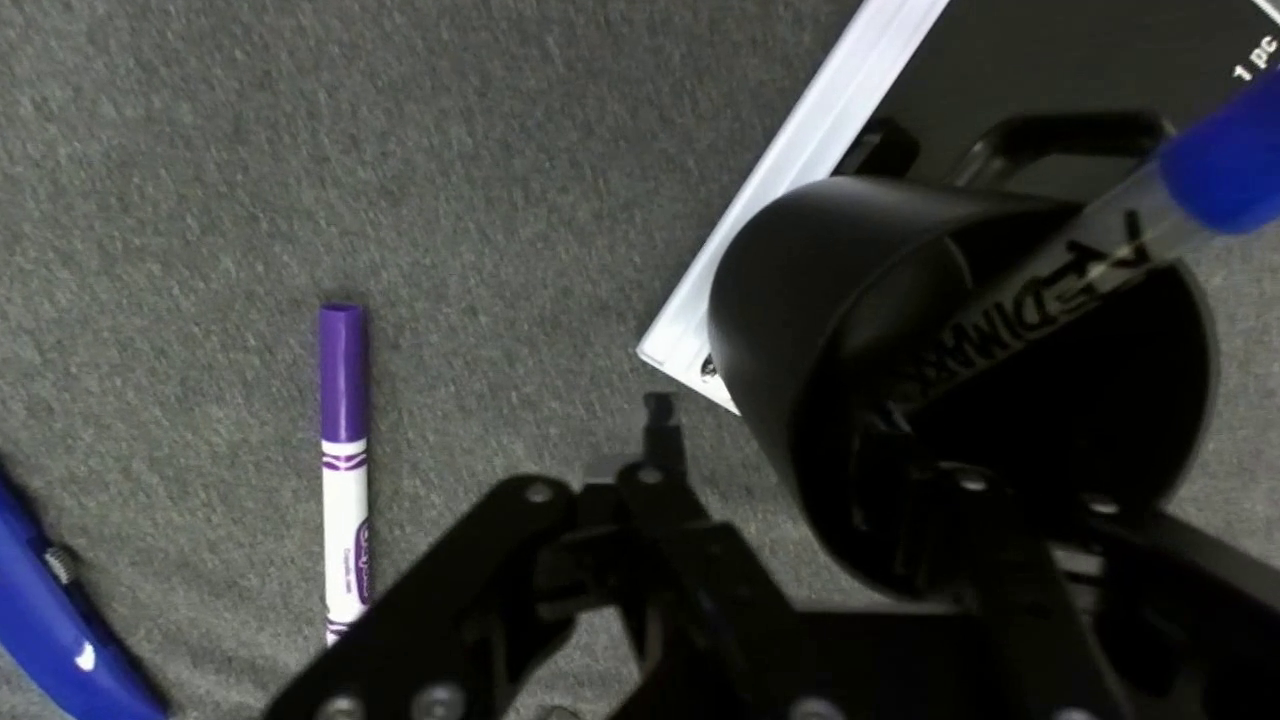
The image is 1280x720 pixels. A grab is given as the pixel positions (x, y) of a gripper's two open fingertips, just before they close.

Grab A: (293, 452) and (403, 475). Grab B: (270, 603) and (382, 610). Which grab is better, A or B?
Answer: A

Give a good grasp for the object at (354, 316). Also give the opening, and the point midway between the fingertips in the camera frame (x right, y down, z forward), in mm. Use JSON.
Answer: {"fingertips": [[295, 465], [400, 471]], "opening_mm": 36, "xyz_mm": [-104, 37, 261]}

